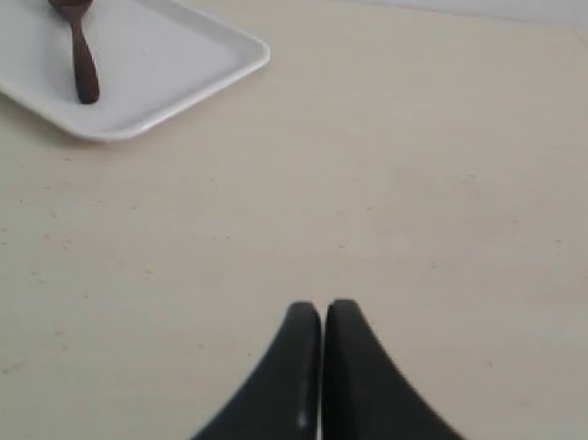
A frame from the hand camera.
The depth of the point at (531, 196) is 43.4 cm.
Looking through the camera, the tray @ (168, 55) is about 50.9 cm away.
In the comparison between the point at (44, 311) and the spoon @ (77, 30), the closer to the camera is the point at (44, 311).
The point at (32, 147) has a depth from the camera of 40.7 cm.
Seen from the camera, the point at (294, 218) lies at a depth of 38.8 cm.
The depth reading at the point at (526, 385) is 31.7 cm.
